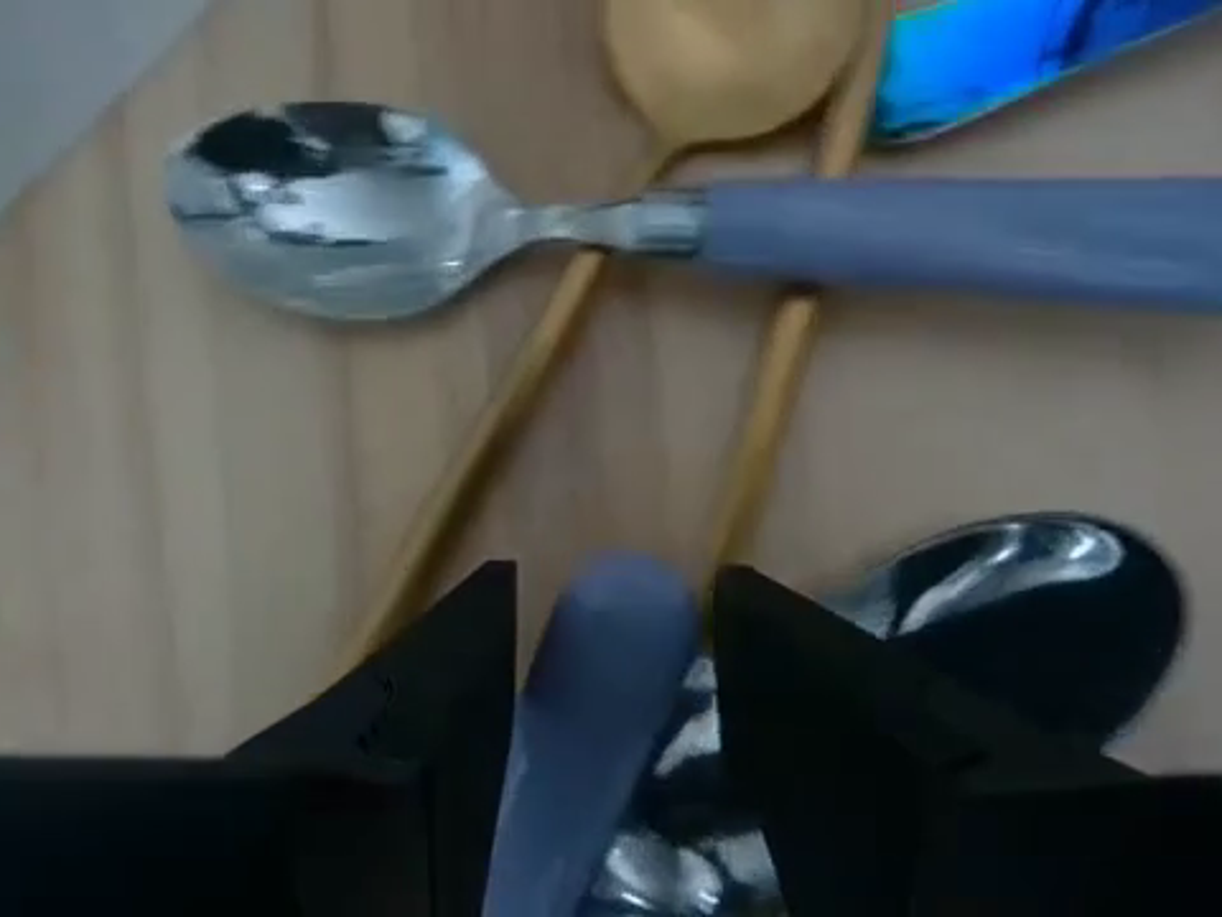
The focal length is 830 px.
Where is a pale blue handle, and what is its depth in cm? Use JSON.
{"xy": [1215, 245], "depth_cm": 10.3}
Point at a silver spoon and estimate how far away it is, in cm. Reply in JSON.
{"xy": [342, 207], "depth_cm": 12.1}
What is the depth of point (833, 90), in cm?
12.3
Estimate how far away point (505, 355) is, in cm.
13.0
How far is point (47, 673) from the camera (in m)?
0.134
